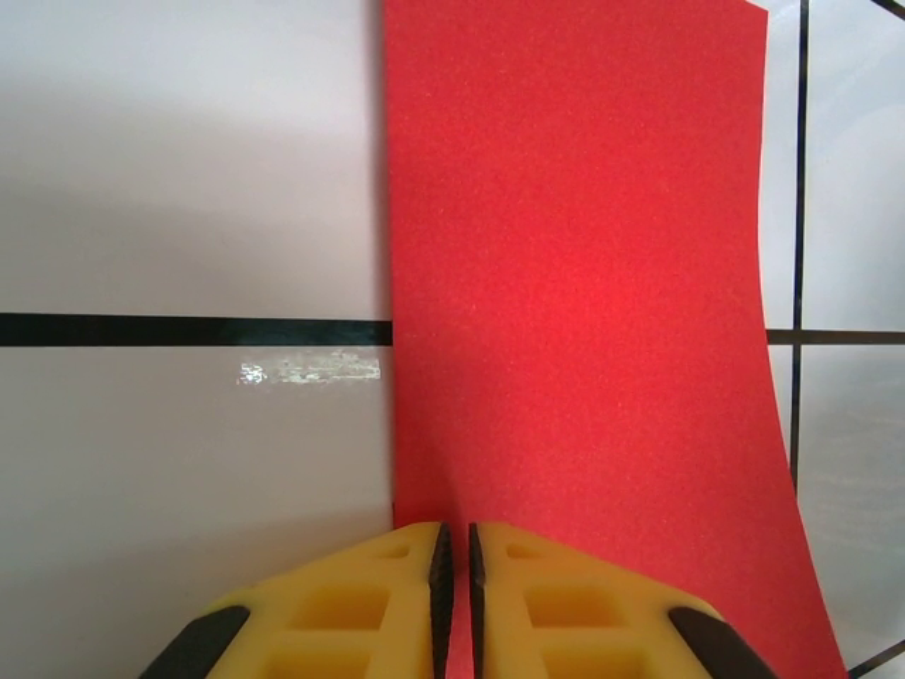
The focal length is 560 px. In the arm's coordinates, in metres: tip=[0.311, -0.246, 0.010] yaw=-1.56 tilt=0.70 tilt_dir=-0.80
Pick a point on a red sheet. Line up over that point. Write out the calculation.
Red sheet: at (586, 403)
Going straight down, the gripper lands at: (450, 541)
Error right in the picture: about 0.029 m
Error up in the picture: about 0.023 m
Picture right, in the arm's axes = (cos(yaw), sin(yaw)) = (cos(-1.56), sin(-1.56)) = (0.011, -1.000)
Picture up, in the arm's axes = (-sin(yaw), cos(yaw)) = (1.000, 0.011)
Move = error right * picture right + error up * picture up = 0.029 * (0.011, -1.000) + 0.023 * (1.000, 0.011) = (0.023, -0.029) m
Goal = tip + move = (0.311, -0.246) + (0.023, -0.029) = (0.334, -0.275) m
Distance to move = sqrt(0.023^2 + (-0.029)^2) = 0.037 m
Lined up before the move (within 0.02 m)? 0.037 >= 0.02, so no
